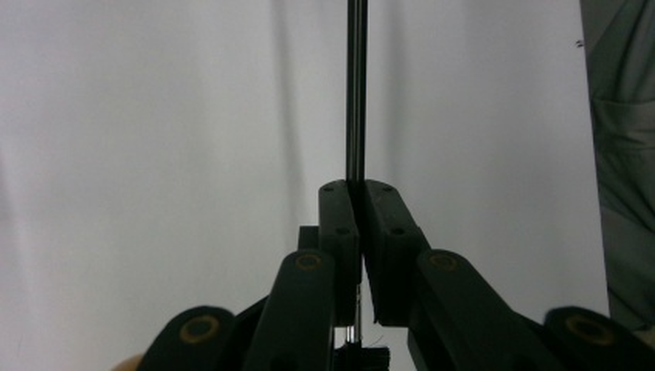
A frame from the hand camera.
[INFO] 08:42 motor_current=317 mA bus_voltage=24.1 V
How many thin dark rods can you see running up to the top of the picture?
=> Just one.
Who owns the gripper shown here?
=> I can't tell from the photo.
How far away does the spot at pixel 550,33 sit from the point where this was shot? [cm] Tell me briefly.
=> I'd say 15.0 cm.
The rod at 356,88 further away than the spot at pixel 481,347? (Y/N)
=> Y.
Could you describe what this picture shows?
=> A black gripper is closed around a thin dark rod in front of a plain pale surface, with greenish-grey fabric along the right edge.
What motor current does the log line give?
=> The log line gives a motor current of 317 mA.
